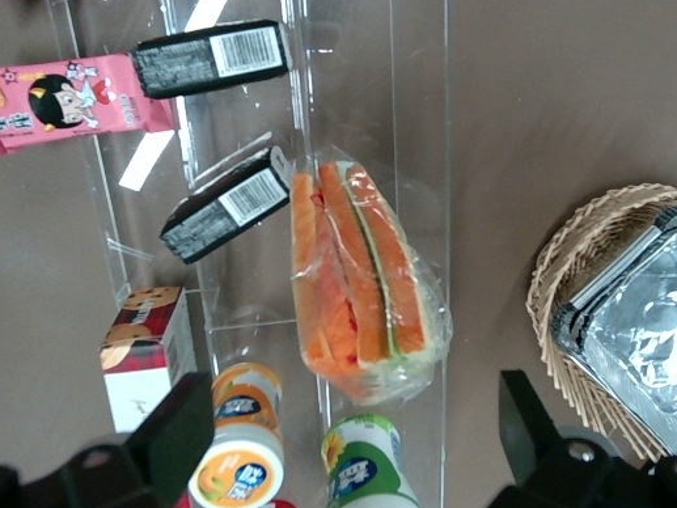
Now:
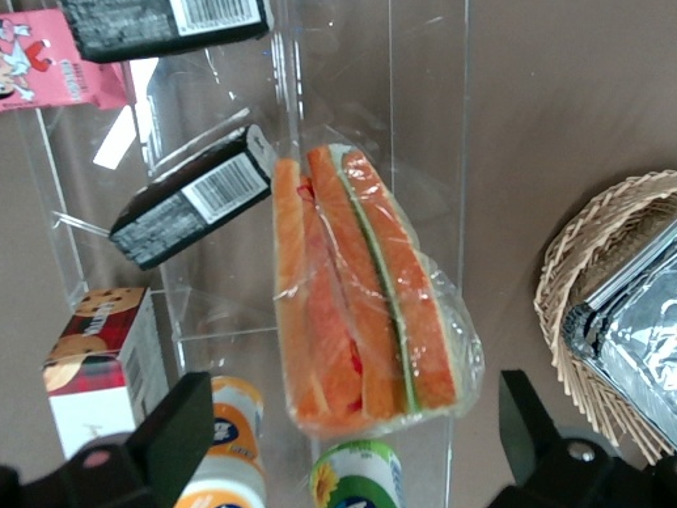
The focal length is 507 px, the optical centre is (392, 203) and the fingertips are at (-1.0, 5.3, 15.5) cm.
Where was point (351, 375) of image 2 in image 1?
[349, 332]
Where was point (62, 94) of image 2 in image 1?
[120, 123]
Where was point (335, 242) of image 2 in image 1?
[339, 236]
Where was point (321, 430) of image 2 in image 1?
[326, 371]
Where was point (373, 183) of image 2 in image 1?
[371, 192]
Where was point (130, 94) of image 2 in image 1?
[174, 122]
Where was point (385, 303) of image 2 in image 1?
[375, 279]
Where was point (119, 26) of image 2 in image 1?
[174, 71]
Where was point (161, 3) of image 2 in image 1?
[206, 52]
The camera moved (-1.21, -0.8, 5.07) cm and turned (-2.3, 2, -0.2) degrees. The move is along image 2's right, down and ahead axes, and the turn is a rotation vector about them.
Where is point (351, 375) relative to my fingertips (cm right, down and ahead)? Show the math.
In image 1: (349, 332)
Lens distortion: small
Corrected for the turn = (349, 332) rotated by (2.3, -2, 0.2) degrees = (331, 311)
Shift in y = 311 - 375 = -64 px
Pixels from centre = 311 - 203 = 108 px
Depth = (focal length * move down - pixels from centre * move ahead) / shift = (507 * (-0.8) - 108 * 5.07) / (-64) = (-405.6 - 547.56) / (-64) = -953.16 / (-64) = 14.9 cm
Right of the camera = (x - centre x) * depth / focal length = (351 - 392) * 14.9 / 507 = -1.2 cm
Down from the camera = (y - centre y) * depth / focal length = (375 - 203) * 14.9 / 507 = 5.1 cm
From the fingertips = (right, down, depth) - fingertips = (-1.2, 5.1, 14.9) - (-1.0, 5.3, 15.5) = (-0.2, -0.2, -0.6) cm
Between the fingers? yes
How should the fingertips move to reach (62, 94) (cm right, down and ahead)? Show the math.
In image 1: (120, 123)
Lens distortion: small
Corrected for the turn = (120, 123) rotated by (2.3, -2, 0.2) degrees = (95, 99)
Shift in x = 95 - 62 = 33 px
Pixels from centre = 95 - 392 = -297 px
Depth = (focal length * move right - pixels from centre * move ahead) / shift = (507 * (-1.21) - (-297) * 5.07) / 33 = (-613.47 - (-1505.79)) / 33 = 892.32 / 33 = 27.0 cm
Right of the camera: about -17.8 cm
Down from the camera: about -5.9 cm
From the fingertips = (right, down, depth) - fingertips = (-17.8, -5.9, 27.0) - (-1.0, 5.3, 15.5) = (-16.8, -11.2, 11.5) cm
Between the fingers? no
